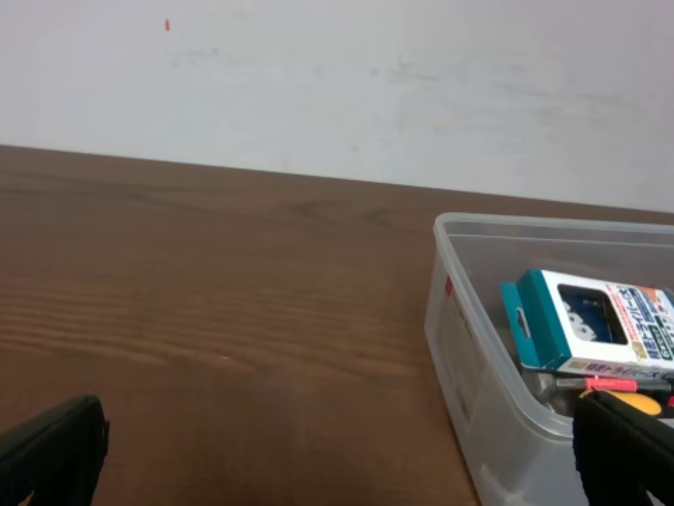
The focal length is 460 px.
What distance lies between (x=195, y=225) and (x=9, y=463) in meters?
0.43

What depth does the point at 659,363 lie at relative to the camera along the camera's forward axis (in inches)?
11.94

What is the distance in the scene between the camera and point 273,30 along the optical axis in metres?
0.51

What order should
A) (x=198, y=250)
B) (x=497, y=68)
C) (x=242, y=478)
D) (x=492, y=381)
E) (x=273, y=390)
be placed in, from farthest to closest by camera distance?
(x=497, y=68) > (x=198, y=250) > (x=273, y=390) > (x=242, y=478) > (x=492, y=381)

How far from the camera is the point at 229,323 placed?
35.7cm

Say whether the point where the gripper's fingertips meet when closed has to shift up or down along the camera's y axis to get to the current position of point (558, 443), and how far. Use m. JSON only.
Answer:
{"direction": "down", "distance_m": 0.045}

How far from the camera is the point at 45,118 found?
58.0cm

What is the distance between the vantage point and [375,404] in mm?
304

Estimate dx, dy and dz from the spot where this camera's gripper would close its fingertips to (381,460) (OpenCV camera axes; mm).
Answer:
(25, 89, 174)

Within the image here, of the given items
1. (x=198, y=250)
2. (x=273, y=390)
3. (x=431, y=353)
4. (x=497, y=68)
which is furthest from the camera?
(x=497, y=68)

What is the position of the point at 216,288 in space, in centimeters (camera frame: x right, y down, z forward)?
(-10.2, 3.0, 39.2)

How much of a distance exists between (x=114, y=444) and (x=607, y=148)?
24.45 inches

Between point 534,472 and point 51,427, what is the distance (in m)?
0.20

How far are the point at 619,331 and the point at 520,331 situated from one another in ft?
0.23

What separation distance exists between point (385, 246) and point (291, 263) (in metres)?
0.10

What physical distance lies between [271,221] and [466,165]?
0.27m

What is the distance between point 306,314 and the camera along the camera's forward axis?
14.79 inches

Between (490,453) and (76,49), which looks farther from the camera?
(76,49)

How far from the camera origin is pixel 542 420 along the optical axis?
0.18 m

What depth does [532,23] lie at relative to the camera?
0.50 m

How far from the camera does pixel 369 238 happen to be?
0.49 m

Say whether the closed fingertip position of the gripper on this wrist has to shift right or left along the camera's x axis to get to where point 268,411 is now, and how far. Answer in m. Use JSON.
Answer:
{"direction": "left", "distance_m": 0.045}

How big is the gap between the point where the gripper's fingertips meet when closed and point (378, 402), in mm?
222

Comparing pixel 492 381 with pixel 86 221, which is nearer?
pixel 492 381

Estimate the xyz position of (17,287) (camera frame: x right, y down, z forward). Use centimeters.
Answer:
(-25.5, 2.7, 36.9)

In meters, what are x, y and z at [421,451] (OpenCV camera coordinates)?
(0.052, 0.122, 0.277)
